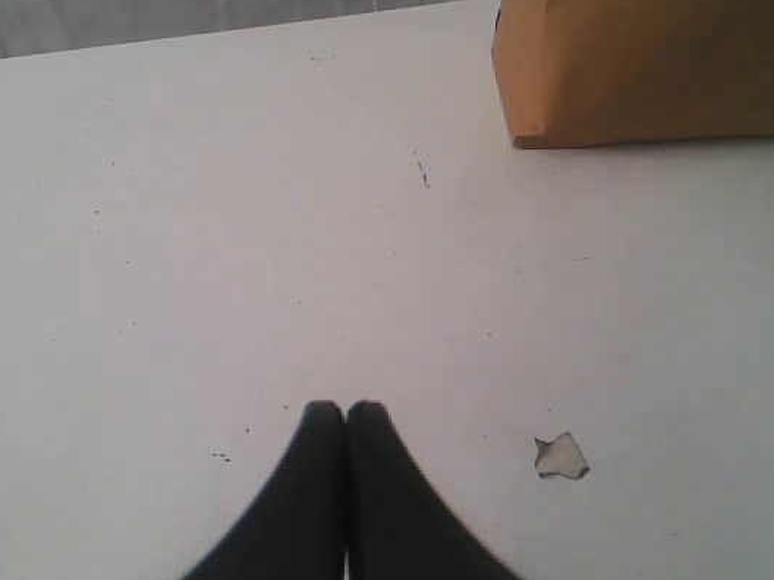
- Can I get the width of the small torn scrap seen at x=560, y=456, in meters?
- 0.019 meters
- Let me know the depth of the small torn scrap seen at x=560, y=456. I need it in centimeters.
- 29.6 centimeters
